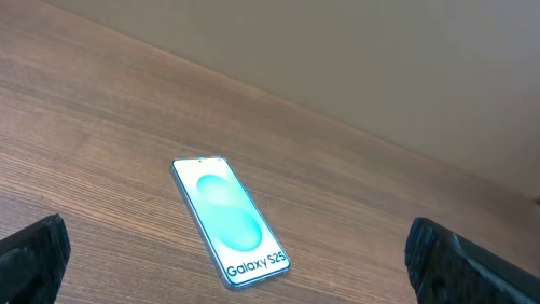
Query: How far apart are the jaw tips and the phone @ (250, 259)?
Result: That's about 23.5 cm.
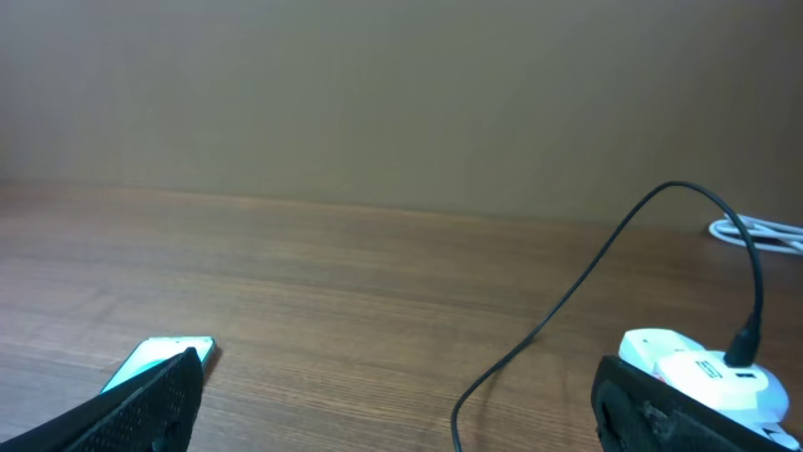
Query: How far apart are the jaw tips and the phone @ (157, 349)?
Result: That's about 33.4 cm.
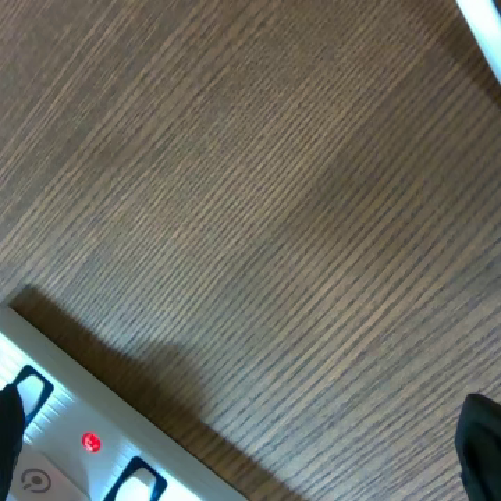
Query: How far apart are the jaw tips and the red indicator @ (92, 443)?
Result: That's about 8.8 cm.
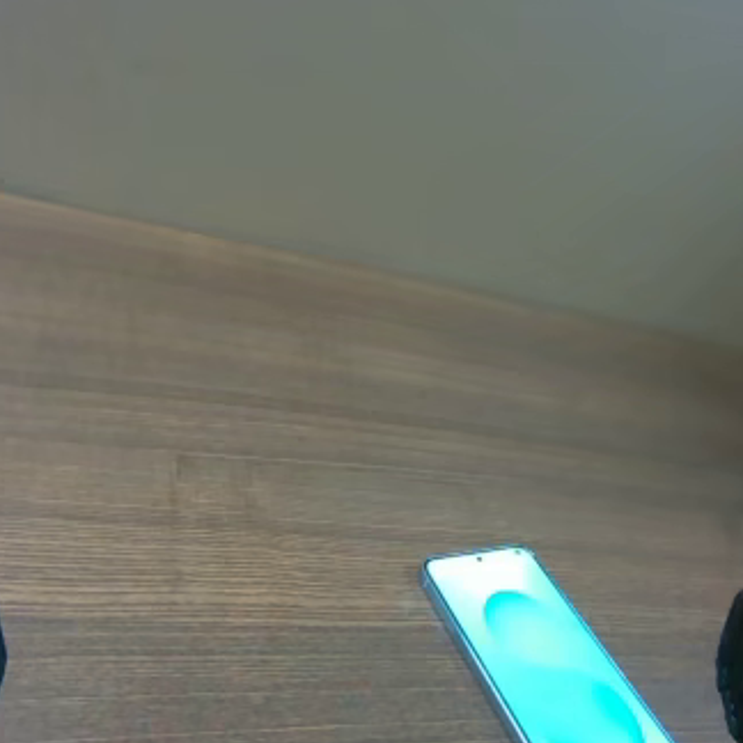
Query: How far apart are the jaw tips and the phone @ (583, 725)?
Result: That's about 26.0 cm.
